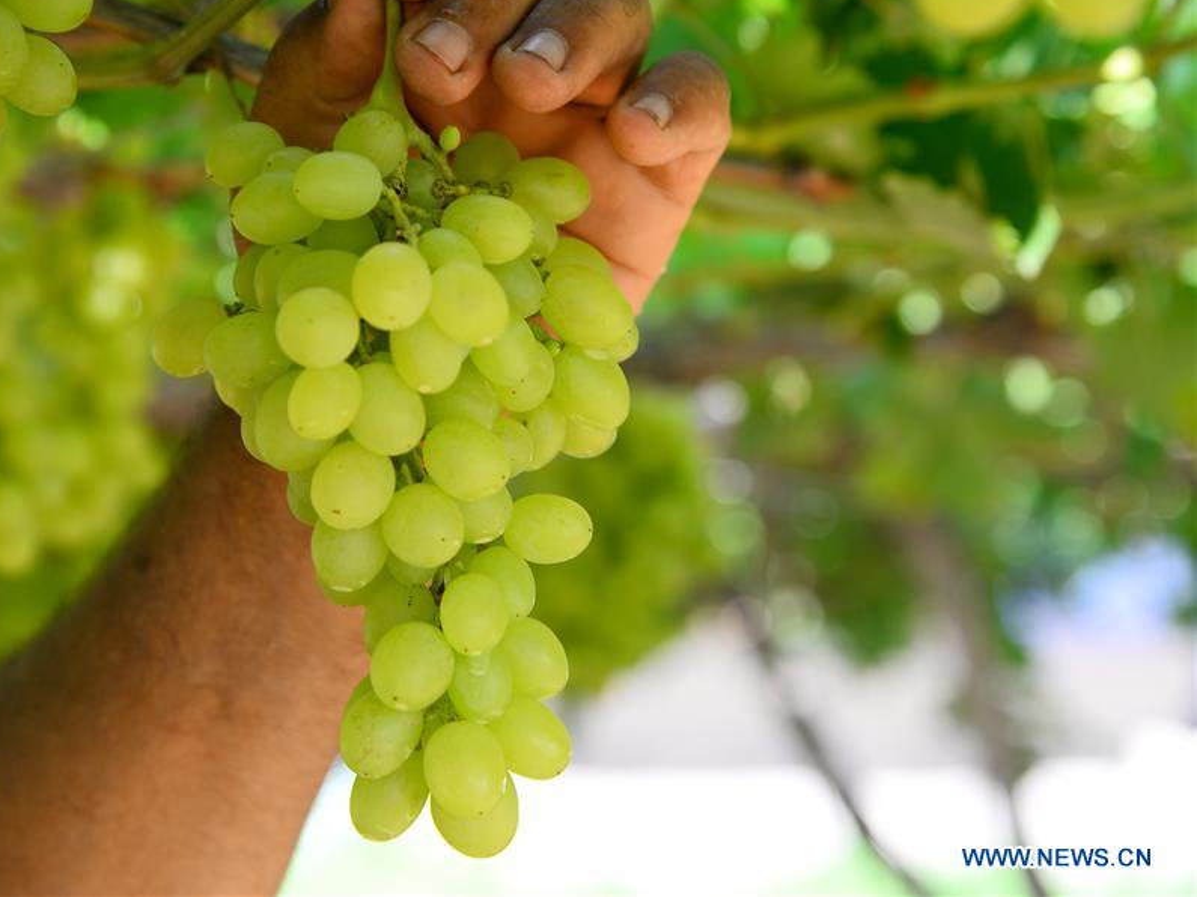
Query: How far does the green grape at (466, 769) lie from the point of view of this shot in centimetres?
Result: That's 57.1 centimetres.
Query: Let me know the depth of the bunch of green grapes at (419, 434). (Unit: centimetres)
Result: The bunch of green grapes at (419, 434) sits about 57.9 centimetres away.
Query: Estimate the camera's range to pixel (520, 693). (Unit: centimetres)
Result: Close to 60.4 centimetres.
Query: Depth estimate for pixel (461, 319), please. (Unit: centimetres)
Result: Pixel (461, 319) sits about 56.8 centimetres away.
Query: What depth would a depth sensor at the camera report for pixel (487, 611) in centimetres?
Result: The camera is 58.0 centimetres from pixel (487, 611).
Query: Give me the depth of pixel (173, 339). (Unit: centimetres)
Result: It's roughly 64.2 centimetres from the lens.
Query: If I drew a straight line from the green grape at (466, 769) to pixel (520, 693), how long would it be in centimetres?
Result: I'd say 3.9 centimetres.
